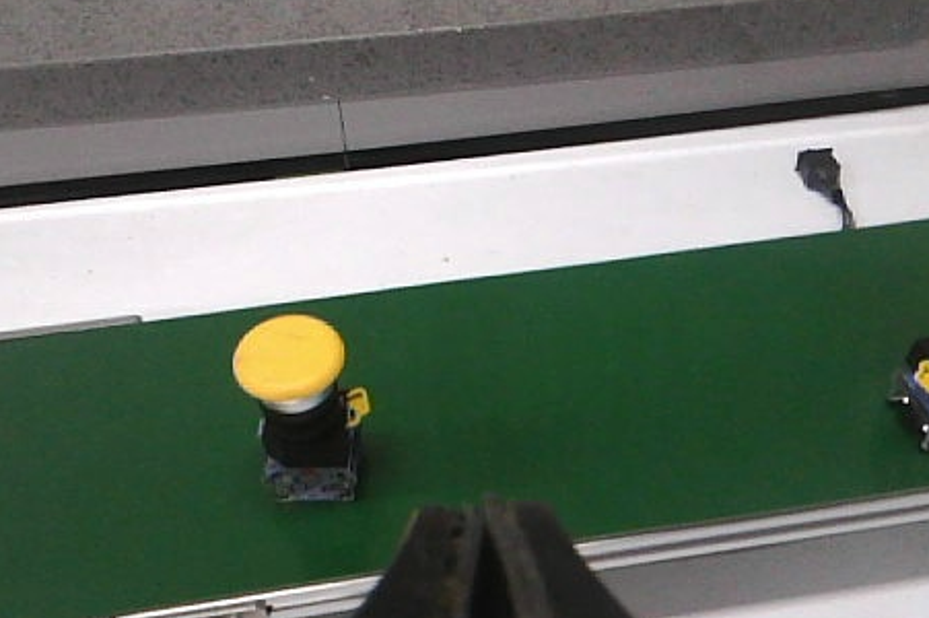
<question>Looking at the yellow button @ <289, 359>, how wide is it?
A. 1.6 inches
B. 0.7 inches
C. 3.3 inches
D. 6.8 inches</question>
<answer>A</answer>
